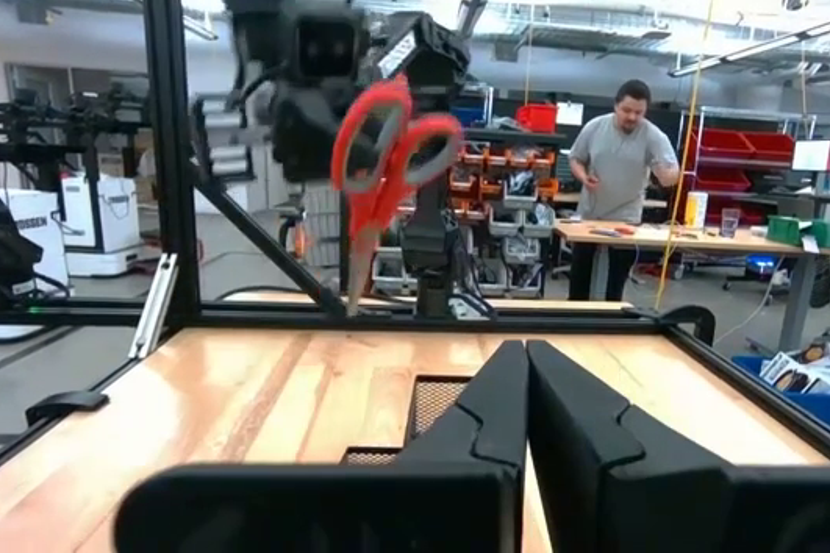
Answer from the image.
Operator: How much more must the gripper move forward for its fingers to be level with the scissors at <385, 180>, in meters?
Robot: 0.208
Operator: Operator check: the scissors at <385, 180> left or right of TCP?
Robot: left
